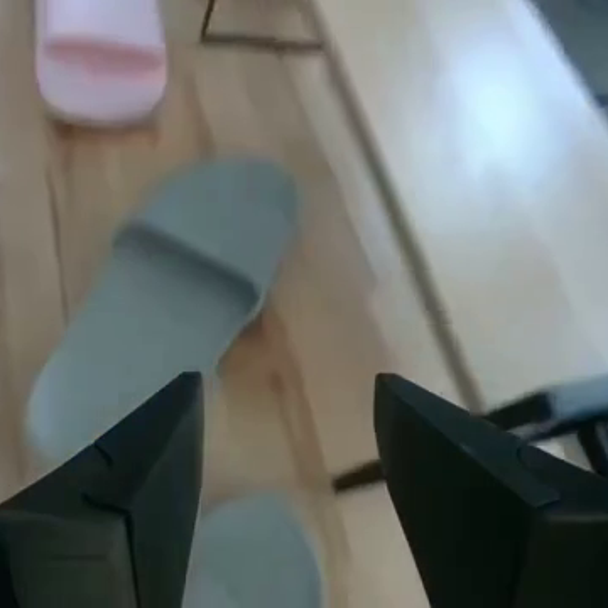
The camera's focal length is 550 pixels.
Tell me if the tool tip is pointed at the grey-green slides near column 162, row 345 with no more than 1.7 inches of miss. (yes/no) No
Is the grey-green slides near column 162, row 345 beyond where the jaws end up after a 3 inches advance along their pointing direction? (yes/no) Yes
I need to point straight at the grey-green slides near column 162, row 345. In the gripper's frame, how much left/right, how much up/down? 2.5 inches to the left and 3.4 inches down
